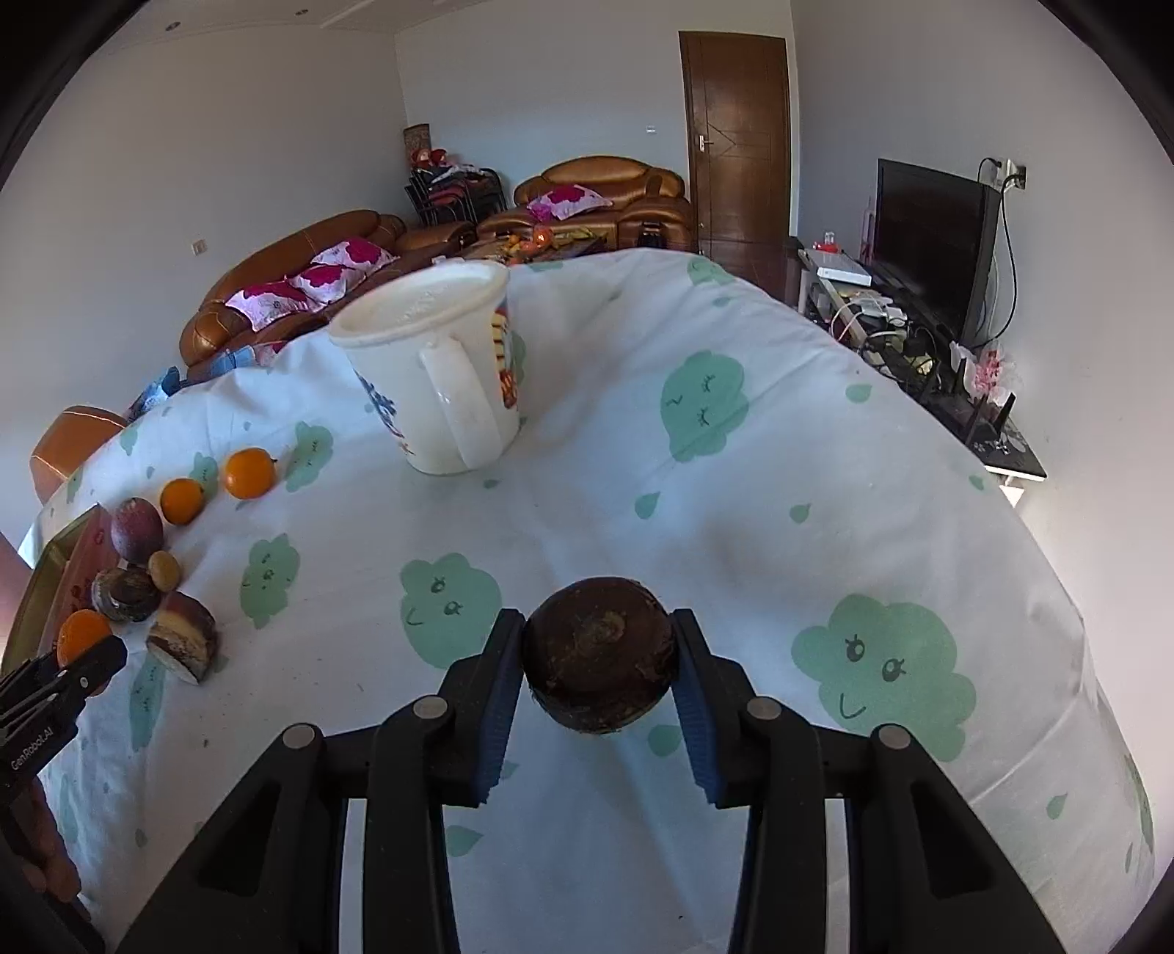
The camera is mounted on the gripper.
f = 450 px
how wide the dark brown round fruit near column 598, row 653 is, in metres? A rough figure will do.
0.04 metres
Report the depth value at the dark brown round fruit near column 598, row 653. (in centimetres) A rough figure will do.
10 centimetres
